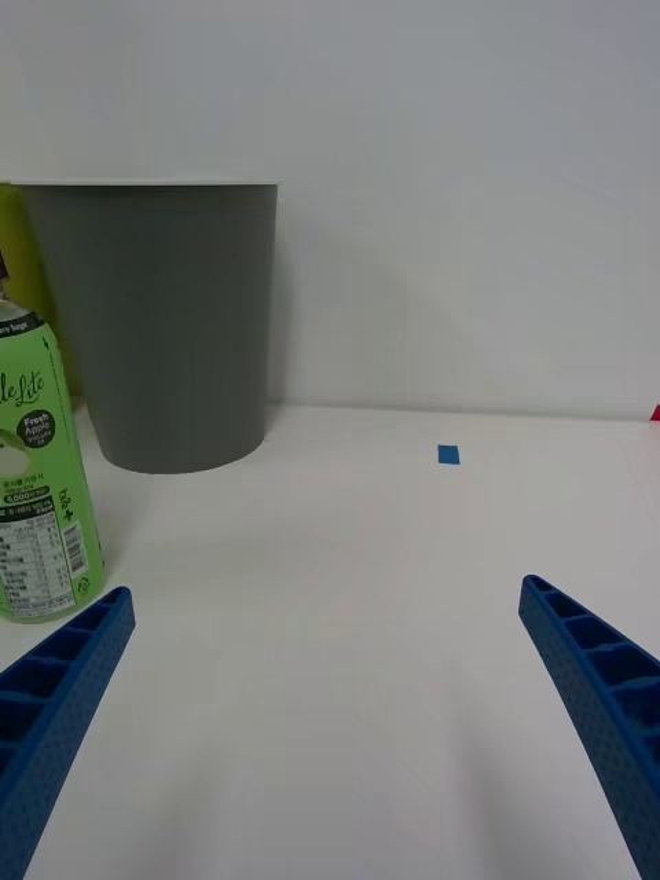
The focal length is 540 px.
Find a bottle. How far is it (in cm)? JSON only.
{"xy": [39, 488], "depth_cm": 27.2}
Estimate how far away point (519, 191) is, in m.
0.494
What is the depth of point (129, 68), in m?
0.478
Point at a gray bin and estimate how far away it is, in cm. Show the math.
Pixel: (158, 325)
Edge pixels: (62, 329), (268, 329)
Apparent size = 268 − 62 = 206 px
Physical size ≈ 16.5 cm
Distance = focal length × physical size / apparent size = 540 × 16.5 / 206 = 43.3 cm
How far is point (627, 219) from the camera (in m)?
0.496
